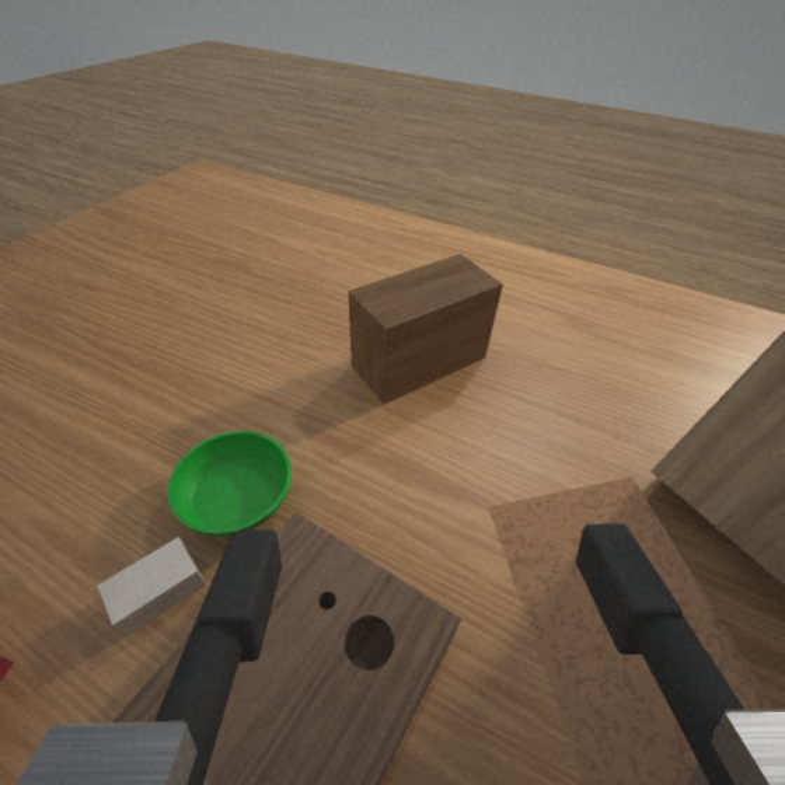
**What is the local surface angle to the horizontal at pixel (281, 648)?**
0 deg

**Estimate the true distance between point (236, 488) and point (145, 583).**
0.05 m

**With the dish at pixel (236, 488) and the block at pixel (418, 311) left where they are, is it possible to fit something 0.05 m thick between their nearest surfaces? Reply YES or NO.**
YES

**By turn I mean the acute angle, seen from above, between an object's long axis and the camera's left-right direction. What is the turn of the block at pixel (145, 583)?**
39 deg

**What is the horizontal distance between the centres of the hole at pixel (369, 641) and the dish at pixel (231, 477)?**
0.09 m

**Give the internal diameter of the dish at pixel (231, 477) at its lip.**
0.05 m

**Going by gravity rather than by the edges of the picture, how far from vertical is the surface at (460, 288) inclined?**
90 deg

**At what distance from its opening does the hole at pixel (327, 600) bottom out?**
0.01 m

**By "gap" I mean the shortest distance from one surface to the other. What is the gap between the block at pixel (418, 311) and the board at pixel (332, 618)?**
0.09 m

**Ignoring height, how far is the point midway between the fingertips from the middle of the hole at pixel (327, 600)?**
0.03 m

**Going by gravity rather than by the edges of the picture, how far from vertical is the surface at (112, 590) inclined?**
90 deg

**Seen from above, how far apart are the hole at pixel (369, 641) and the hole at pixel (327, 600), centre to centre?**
0.02 m

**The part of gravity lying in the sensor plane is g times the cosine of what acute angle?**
46 deg

